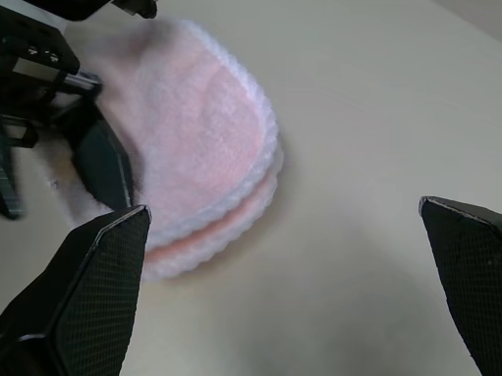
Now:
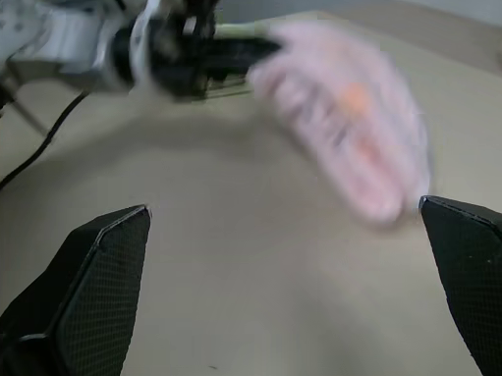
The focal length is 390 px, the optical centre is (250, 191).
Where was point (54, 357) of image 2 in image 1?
on the gripper
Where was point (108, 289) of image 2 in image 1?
on the gripper
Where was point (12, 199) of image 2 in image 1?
out of view
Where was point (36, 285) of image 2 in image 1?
on the gripper
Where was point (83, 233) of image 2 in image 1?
on the gripper
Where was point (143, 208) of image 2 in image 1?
on the gripper
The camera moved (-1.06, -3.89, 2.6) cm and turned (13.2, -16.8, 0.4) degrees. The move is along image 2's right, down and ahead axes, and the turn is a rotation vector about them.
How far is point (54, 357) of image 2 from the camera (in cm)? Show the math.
Same point in image 1: it moves with the camera, so can't triangulate
Depth ≈ 5.5 cm
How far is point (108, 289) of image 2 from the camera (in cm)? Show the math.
Same point in image 1: it moves with the camera, so can't triangulate
Depth ≈ 7.2 cm
